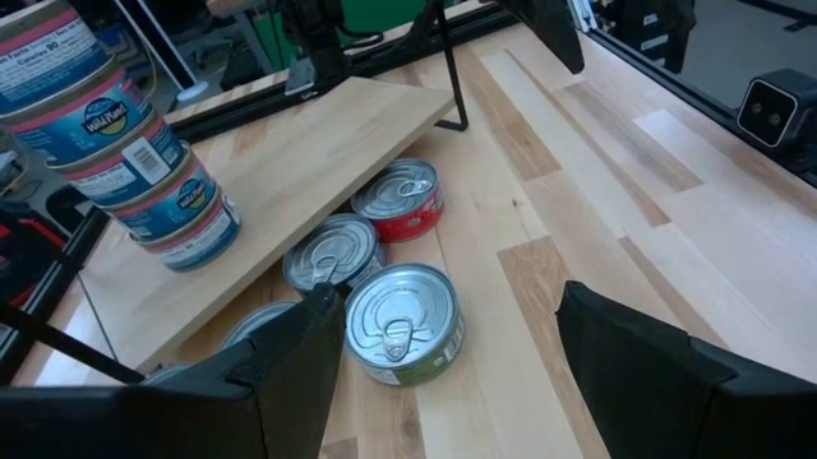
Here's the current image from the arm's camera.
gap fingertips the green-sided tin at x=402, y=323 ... 7.3 in
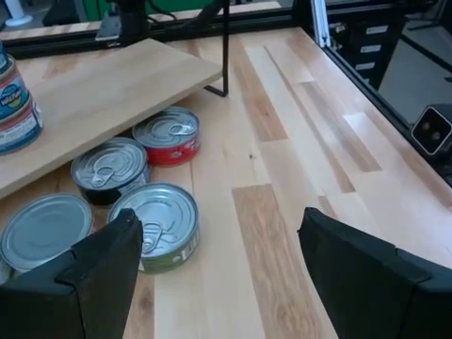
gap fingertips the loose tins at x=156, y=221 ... 7.3 in
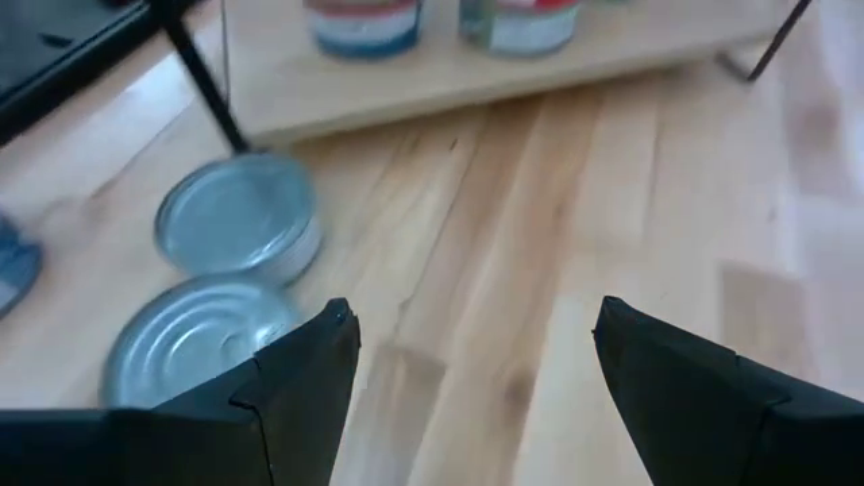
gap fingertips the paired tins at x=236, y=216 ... 7.0 in
